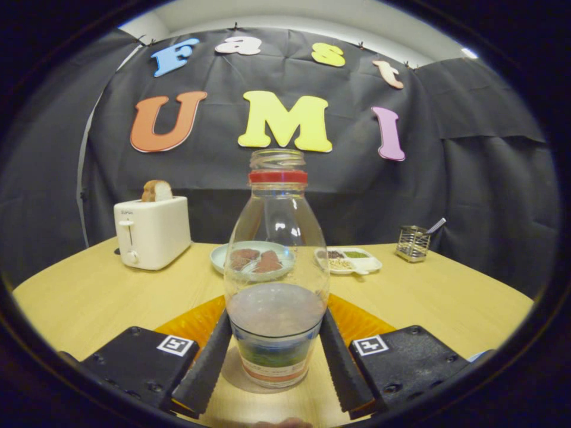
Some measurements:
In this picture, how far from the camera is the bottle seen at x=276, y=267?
8.5 centimeters.

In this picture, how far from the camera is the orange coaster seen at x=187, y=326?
8.3 centimeters.

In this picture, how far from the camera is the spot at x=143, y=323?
16.5 centimeters.

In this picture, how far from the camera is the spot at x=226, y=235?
61.3 centimeters.

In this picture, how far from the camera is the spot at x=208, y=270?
37.9 centimeters.

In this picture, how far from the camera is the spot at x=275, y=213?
9.2 centimeters.

